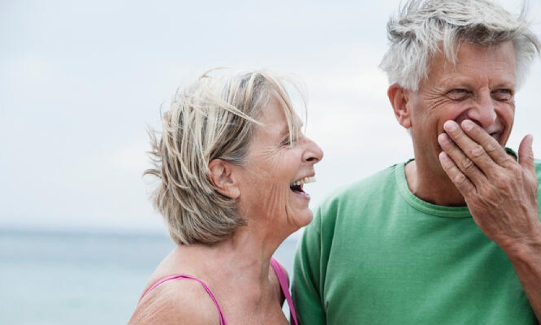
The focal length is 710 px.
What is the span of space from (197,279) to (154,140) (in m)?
0.60

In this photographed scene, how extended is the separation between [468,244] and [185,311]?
120 centimetres

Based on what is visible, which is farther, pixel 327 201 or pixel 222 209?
pixel 327 201

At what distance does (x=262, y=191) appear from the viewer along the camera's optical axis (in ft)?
9.42

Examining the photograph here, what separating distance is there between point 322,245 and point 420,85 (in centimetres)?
84

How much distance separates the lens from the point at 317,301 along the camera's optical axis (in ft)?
10.6

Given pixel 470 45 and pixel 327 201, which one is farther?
pixel 327 201

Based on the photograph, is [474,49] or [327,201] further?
[327,201]

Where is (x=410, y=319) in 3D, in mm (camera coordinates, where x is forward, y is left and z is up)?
(2896, -572, -640)

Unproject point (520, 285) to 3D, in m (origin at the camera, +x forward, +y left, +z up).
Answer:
(2.78, -0.98, -0.48)

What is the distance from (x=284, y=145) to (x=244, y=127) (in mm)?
193

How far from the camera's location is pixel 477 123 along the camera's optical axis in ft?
8.99

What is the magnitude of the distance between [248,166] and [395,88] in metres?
0.77

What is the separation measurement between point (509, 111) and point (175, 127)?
4.30ft

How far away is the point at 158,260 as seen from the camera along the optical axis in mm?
27188

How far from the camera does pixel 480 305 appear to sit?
2.82 m

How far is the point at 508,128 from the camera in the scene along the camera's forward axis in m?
2.78

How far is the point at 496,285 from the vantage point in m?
2.82

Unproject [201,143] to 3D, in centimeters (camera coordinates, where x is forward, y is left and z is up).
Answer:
(274, 27, 7)

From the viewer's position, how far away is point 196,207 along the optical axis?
2818 millimetres

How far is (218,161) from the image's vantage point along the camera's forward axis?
2797 millimetres
